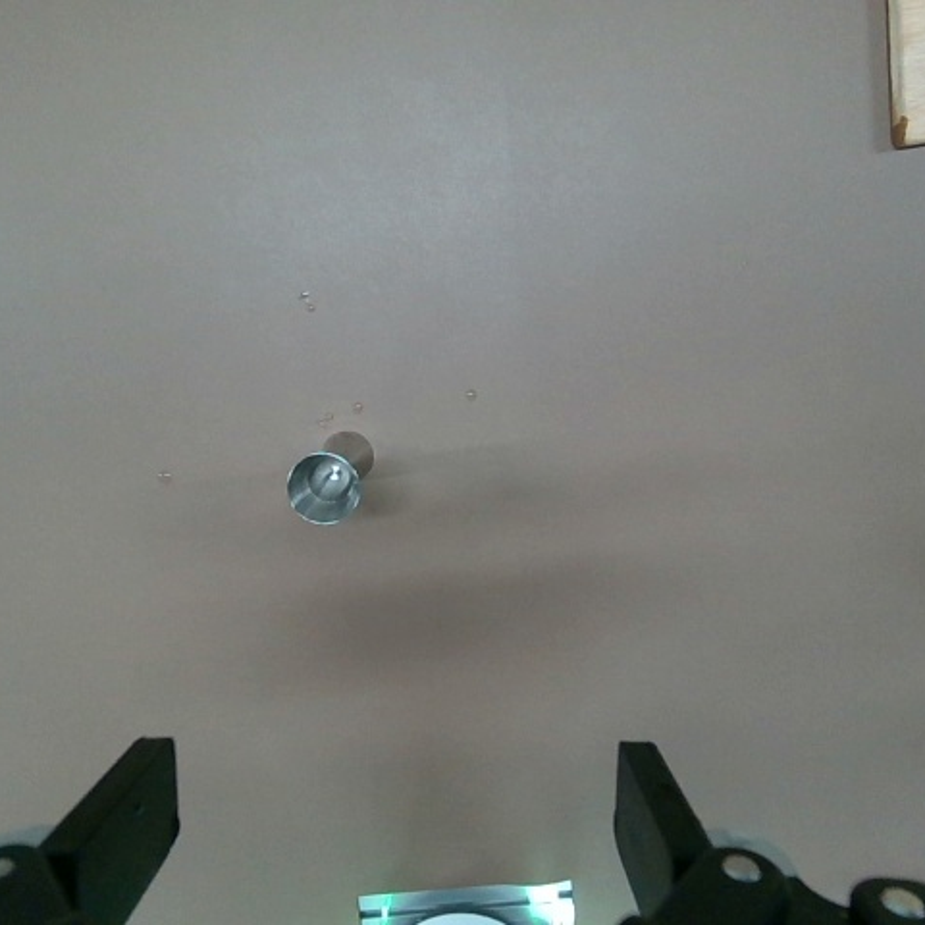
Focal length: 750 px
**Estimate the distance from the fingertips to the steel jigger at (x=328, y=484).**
34.4 cm

